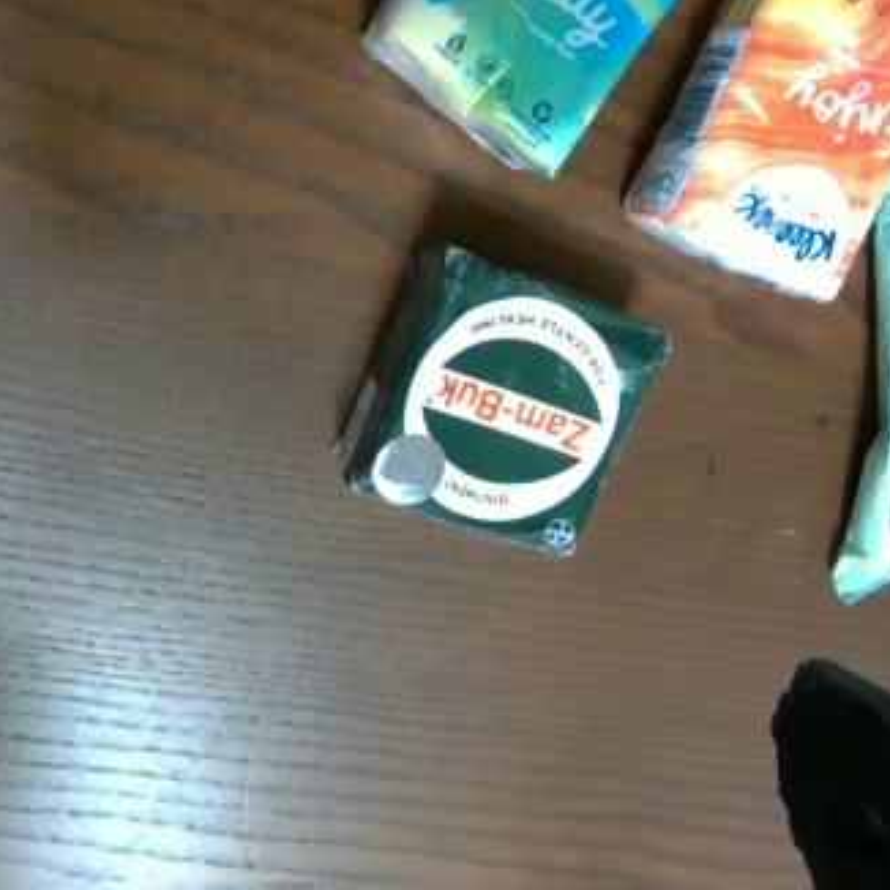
Operator: If this photo were mirrored horizontally, would the orange pack @ (831, 53) appear to the left or right of the green pack @ (514, 367)?
Robot: left
Operator: Filling the blank in 'the orange pack @ (831, 53) is to the ___ of the green pack @ (514, 367)', which word makes it true, left or right?
Robot: right
Operator: If each object's y is its pixel distance from the top edge of the image, which is nearer zero, the green pack @ (514, 367) or the orange pack @ (831, 53)?
Robot: the orange pack
